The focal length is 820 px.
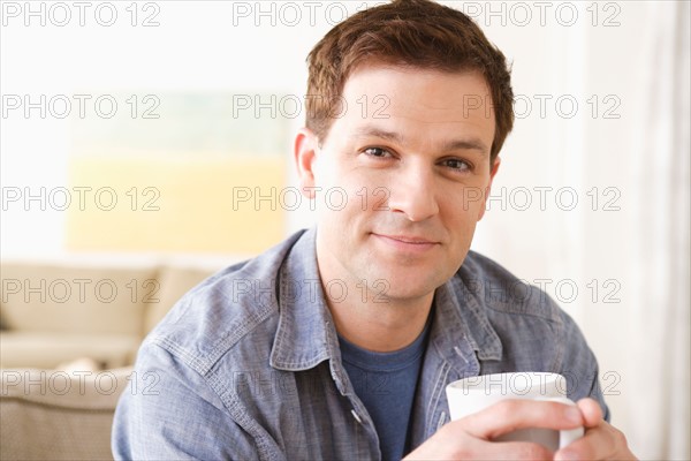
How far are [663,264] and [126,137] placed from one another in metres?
4.20

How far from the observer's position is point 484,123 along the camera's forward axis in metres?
1.28

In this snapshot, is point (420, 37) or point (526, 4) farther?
point (526, 4)

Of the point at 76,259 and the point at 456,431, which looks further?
the point at 76,259

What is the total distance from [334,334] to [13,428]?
478 mm

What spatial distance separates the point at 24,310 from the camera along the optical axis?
17.6 ft

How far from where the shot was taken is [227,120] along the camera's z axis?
6020 millimetres

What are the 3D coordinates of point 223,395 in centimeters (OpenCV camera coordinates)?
(-17, 23, 113)

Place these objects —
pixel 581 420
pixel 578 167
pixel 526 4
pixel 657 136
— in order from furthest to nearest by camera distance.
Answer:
pixel 526 4 > pixel 578 167 > pixel 657 136 > pixel 581 420

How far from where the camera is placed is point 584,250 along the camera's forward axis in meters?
3.94

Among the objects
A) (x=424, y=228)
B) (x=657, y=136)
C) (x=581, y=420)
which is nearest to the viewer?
(x=581, y=420)

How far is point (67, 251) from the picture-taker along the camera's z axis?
613 centimetres

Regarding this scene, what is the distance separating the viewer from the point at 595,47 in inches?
152

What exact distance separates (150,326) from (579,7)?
3.20 m

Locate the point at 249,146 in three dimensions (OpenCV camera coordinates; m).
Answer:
(-0.70, -0.61, 6.03)

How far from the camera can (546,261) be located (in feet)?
18.3

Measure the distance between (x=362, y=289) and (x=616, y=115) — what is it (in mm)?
2846

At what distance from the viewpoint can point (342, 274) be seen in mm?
1328

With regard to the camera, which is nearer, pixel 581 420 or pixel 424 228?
pixel 581 420

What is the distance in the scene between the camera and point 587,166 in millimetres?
3893

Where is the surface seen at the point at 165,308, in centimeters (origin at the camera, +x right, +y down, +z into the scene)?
(-115, 50, 525)

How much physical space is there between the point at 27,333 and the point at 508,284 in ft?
14.6

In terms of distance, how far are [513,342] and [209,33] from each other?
5022mm
